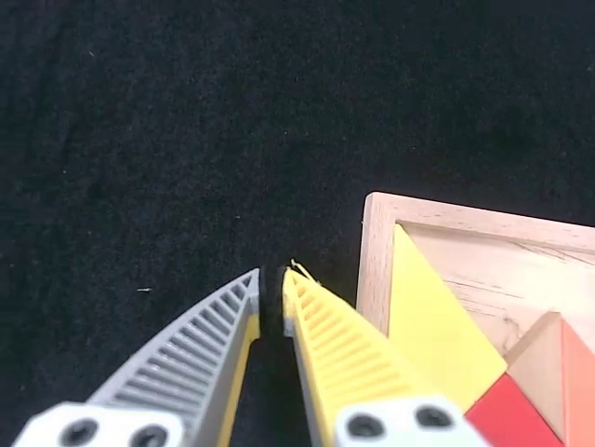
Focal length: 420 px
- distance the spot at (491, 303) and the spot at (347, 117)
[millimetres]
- 97 mm
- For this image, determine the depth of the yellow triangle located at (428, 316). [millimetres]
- 166 mm
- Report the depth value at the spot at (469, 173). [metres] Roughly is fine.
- 0.19 m
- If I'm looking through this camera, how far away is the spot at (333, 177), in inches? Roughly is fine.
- 7 in
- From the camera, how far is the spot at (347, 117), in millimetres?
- 180 mm
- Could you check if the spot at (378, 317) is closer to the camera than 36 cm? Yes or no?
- yes
